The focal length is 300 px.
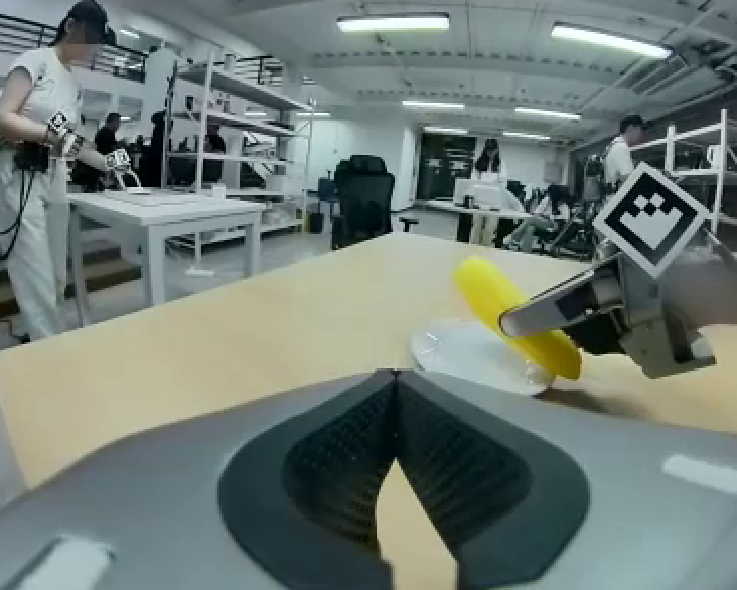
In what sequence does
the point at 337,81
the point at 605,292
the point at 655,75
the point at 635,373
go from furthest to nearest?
the point at 337,81
the point at 655,75
the point at 635,373
the point at 605,292

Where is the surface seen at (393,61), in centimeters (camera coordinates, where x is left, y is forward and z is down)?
(-32.5, 346.9, -329.1)

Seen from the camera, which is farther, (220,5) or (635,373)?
(220,5)

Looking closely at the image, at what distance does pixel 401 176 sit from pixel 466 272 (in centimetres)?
470.0

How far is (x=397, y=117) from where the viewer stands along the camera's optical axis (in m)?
4.256

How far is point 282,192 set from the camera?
3656 millimetres

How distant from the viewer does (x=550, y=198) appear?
3585 mm

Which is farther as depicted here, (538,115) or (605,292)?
(538,115)

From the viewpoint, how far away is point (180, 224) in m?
0.906

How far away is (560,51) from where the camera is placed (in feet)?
8.192

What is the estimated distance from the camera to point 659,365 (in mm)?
178

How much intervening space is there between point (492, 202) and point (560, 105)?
3.132 m

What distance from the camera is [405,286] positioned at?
0.529m

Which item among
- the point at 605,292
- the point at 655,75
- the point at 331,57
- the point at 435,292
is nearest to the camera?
the point at 605,292

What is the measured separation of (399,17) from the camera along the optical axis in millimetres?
2011

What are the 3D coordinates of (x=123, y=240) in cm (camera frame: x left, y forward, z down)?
(231.7, 243.5, -40.2)

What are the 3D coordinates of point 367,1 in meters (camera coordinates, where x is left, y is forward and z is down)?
(0.055, 1.992, -2.702)

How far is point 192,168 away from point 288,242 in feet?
4.730

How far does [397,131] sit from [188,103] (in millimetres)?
3117

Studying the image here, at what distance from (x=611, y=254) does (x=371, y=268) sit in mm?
447

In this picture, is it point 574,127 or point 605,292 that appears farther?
point 574,127

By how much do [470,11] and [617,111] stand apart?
10.761ft

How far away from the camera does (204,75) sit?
224.4cm
